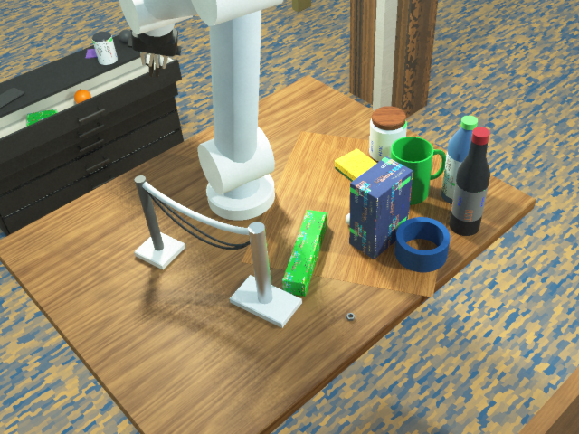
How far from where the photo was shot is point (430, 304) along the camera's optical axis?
7.552 feet

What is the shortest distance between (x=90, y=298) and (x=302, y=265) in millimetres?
396

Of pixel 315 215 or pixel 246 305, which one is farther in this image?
pixel 315 215

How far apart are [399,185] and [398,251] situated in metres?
0.13

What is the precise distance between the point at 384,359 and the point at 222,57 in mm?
1373

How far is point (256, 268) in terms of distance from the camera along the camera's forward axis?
110.9 cm

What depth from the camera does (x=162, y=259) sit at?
1.27 meters

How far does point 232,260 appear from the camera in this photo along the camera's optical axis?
4.178 ft

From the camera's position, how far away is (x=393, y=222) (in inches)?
48.79

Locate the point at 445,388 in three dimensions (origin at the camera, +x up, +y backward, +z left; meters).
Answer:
(-0.540, -2.061, -0.491)

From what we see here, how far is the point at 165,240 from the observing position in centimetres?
130.3

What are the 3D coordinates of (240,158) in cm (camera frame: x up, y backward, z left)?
(11.2, -126.5, 9.4)

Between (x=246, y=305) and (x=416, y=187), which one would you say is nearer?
(x=246, y=305)

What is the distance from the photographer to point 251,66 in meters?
1.09

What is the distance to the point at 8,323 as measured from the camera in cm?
235.0

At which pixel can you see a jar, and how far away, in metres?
[385, 130], 1.396 metres

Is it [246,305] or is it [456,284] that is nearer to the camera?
[246,305]

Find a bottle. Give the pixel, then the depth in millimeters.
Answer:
(471, 186), 1197 millimeters

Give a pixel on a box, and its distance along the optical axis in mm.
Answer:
(305, 253), 1226 mm

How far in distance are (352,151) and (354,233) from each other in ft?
0.88
